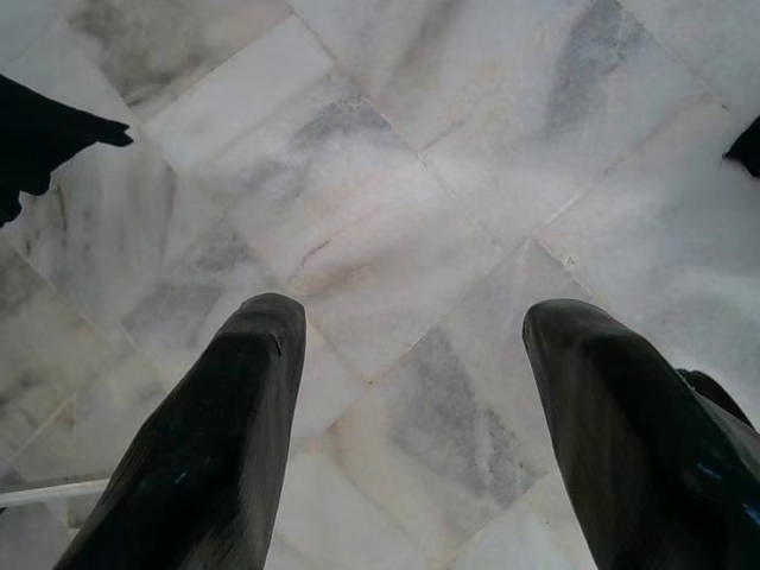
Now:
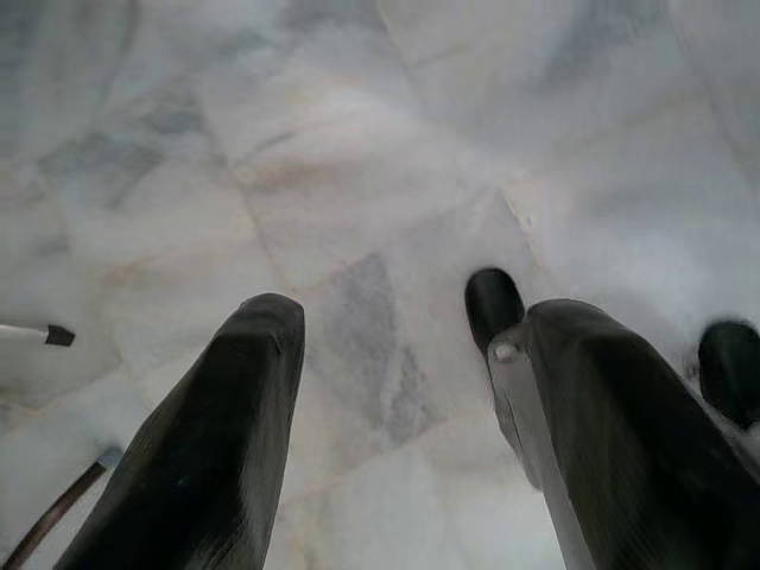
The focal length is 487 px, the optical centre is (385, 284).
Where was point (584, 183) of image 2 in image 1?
[615, 210]
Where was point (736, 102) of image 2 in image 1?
[745, 91]
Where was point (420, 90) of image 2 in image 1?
[434, 169]
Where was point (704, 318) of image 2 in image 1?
out of view
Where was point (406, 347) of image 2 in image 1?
[488, 409]
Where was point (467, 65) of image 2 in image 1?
[470, 135]
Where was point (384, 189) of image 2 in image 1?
[425, 267]
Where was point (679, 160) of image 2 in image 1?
[704, 162]
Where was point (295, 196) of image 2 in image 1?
[347, 295]
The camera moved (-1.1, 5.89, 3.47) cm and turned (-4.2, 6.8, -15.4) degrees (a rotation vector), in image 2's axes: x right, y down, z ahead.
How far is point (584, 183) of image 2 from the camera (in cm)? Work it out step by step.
Match in image 1: (615, 210)
Lens distortion: small
With the camera's turn undone = (615, 210) rotated by (4.2, -6.8, 15.4) degrees = (565, 232)
Disparity in y = 232 - 183 = 49 px
Pixels from centre = 232 - 284 = -52 px
Depth = (focal length * move down - pixels from centre * move ahead) / disparity = (487 * 5.89 - (-52) * 3.47) / 49 = (2868.43 - (-180.44)) / 49 = 3048.87 / 49 = 62.2 cm
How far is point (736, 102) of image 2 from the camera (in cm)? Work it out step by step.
Match in image 1: (745, 91)
Lens distortion: small
With the camera's turn undone = (745, 91) rotated by (4.2, -6.8, 15.4) degrees = (709, 157)
Disparity in y = 157 - 102 = 55 px
Pixels from centre = 157 - 284 = -127 px
Depth = (focal length * move down - pixels from centre * move ahead) / disparity = (487 * 5.89 - (-127) * 3.47) / 55 = (2868.43 - (-440.69)) / 55 = 3309.12 / 55 = 60.2 cm
